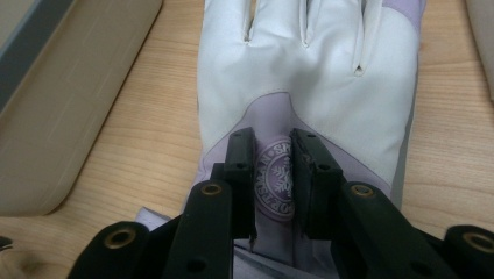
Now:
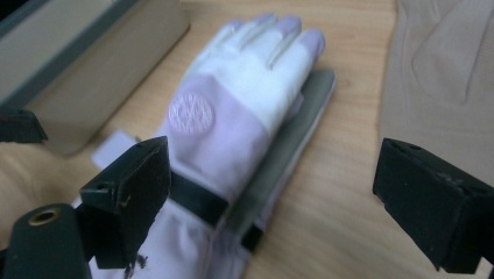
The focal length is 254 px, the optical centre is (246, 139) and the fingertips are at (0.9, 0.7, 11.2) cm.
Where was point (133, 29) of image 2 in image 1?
[95, 15]
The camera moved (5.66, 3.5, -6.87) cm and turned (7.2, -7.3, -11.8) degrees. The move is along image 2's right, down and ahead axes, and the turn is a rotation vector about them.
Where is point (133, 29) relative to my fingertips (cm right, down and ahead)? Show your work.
In image 1: (95, 15)
Lens distortion: small
With the camera's turn undone = (95, 15) rotated by (-7.2, 7.3, 11.8) degrees = (164, 36)
Parallax in x = 164 − 133 = 31 px
Pixels from centre = 164 − 246 = -82 px
Depth = (focal length × move right − pixels from centre × move ahead) / parallax = (254 × 5.66 − (-82) × (-6.87)) / 31 = (1437.64 − 563.34) / 31 = 874.3 / 31 = 28.2 cm
Right of the camera = (x − centre x) × depth / focal length = (133 − 246) × 28.2 / 254 = -12.5 cm
Down from the camera = (y − centre y) × depth / focal length = (29 − 139) × 28.2 / 254 = -12.2 cm
Offset = (right, down, depth) − fingertips = (-12.5, -12.2, 28.2) − (0.9, 0.7, 11.2) = (-13.4, -12.9, 17.0) cm
Between the fingers? no
